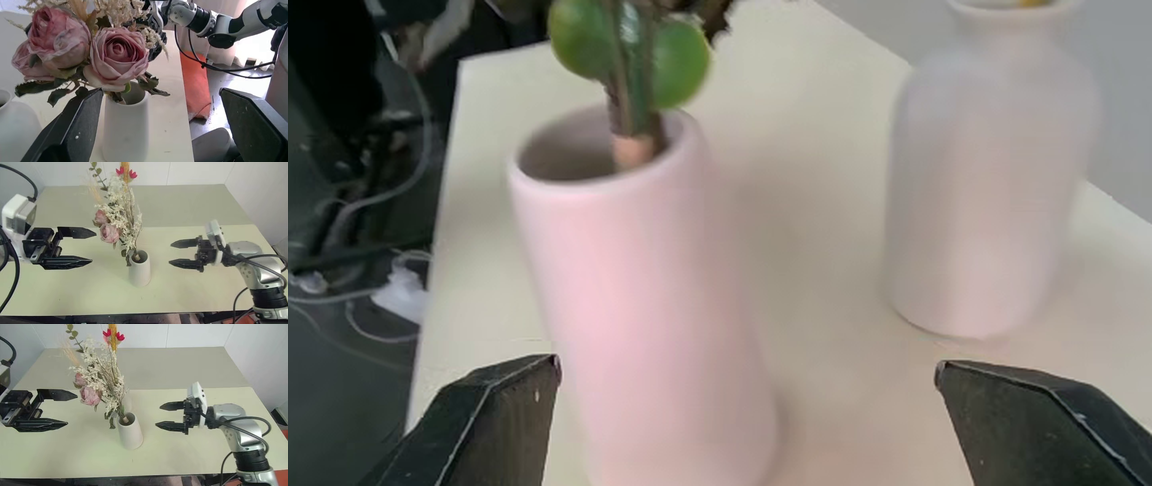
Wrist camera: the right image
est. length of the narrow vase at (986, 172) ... 13.3 cm
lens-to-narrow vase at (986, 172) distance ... 23.7 cm
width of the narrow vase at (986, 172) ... 7.6 cm
